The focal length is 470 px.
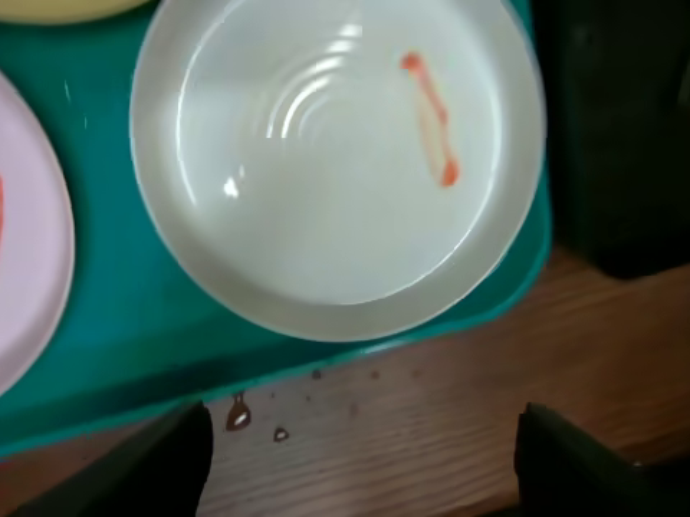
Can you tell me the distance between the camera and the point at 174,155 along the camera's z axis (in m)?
0.21

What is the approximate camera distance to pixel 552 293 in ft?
0.89

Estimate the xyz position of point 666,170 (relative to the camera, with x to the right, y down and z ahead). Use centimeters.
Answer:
(18.6, -5.1, 26.0)

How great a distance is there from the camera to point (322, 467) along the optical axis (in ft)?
0.87

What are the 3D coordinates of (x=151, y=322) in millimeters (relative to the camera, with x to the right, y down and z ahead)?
(-94, 31, 230)

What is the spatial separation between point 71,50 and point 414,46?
15.1 cm

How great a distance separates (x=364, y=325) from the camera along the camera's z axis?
0.767 feet

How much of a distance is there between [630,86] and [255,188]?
0.684 ft

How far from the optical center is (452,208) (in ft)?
0.79

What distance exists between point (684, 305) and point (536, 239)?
0.439 feet

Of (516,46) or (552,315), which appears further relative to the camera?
(552,315)

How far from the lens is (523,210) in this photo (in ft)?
0.75

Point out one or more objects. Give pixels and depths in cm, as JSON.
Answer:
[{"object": "turquoise tray", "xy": [104, 345], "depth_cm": 22.8}, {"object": "smeared white plate", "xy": [332, 158], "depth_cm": 22.6}]

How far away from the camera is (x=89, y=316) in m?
0.22

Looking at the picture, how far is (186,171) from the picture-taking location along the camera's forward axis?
0.699ft

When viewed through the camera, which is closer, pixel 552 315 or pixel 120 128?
pixel 120 128

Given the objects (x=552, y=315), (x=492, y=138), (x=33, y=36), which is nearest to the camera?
(x=33, y=36)

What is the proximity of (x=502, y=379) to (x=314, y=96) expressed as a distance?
192 mm
